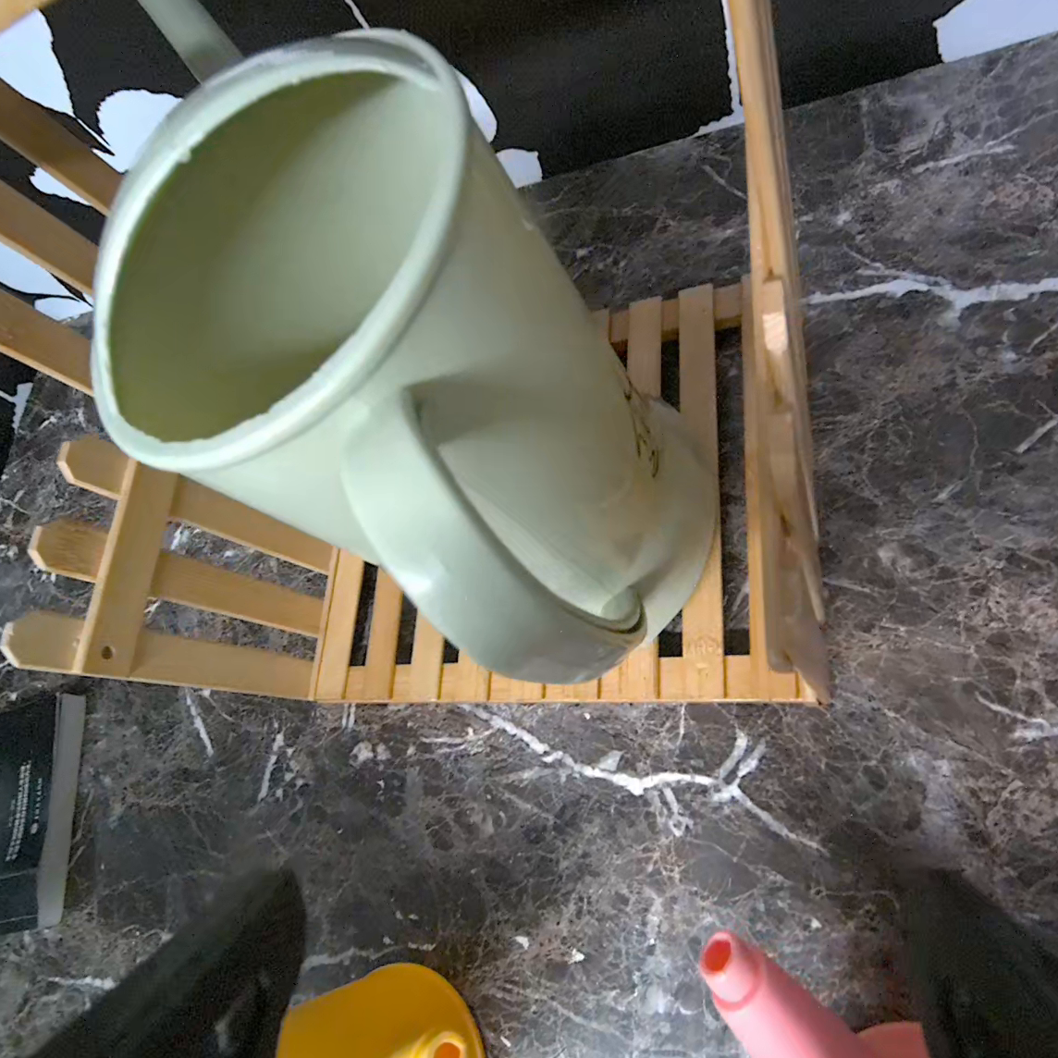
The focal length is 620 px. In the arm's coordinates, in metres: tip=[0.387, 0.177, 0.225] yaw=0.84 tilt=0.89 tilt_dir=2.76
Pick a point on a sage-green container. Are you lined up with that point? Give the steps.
Sage-green container: at (386, 354)
Spot straight below the gripper: (783, 826)
Gap right in the image ≈ -0.039 m
Gap up in the image ≈ 0.090 m
Image right, in the arm's axes = (cos(yaw), sin(yaw)) = (cos(0.84), sin(0.84)) = (0.667, 0.745)
Image up, in the arm's axes = (-sin(yaw), cos(yaw)) = (-0.745, 0.667)
Move = gap right × image right + gap up × image up = -0.039 × (0.667, 0.745) + 0.090 × (-0.745, 0.667) = (-0.093, 0.031) m
Target = tip + move = (0.387, 0.177) + (-0.093, 0.031) = (0.294, 0.208) m
Length of the move = √((-0.093)² + 0.031²) = 0.098 m
Lined up (within 0.02 m)? 0.098 ≥ 0.02, so no
